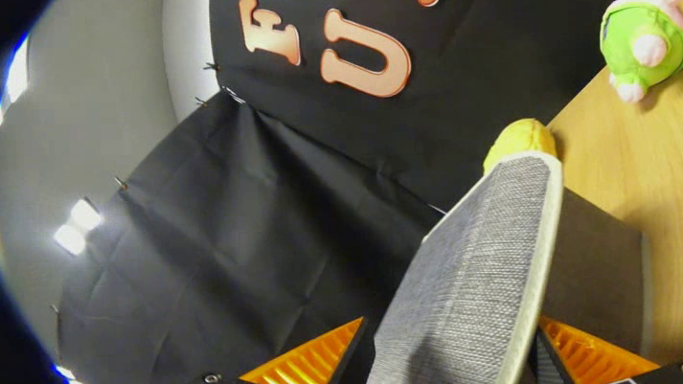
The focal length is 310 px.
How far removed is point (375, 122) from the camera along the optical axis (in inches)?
40.42

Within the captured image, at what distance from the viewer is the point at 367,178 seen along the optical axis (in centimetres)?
115.8

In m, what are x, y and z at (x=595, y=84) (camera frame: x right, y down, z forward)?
(0.483, -0.258, 0.438)

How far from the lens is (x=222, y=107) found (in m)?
1.367

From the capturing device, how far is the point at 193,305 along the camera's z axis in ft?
2.763

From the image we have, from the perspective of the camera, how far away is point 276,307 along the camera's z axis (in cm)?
86.9

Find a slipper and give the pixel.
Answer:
(466, 312)

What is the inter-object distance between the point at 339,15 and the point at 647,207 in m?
0.858

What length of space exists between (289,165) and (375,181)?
0.337 metres

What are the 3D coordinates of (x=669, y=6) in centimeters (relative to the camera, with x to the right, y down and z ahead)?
(31.1, -24.1, 12.7)

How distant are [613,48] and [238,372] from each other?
44.37 inches

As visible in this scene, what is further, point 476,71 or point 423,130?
point 423,130

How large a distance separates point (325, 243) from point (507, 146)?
690mm

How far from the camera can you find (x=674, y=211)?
0.507 feet

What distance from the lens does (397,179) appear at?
47.49 inches

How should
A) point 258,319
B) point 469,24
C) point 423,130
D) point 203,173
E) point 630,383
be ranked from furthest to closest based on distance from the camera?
1. point 203,173
2. point 423,130
3. point 258,319
4. point 469,24
5. point 630,383

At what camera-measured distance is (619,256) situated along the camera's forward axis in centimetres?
16.2

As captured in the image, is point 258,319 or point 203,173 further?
point 203,173
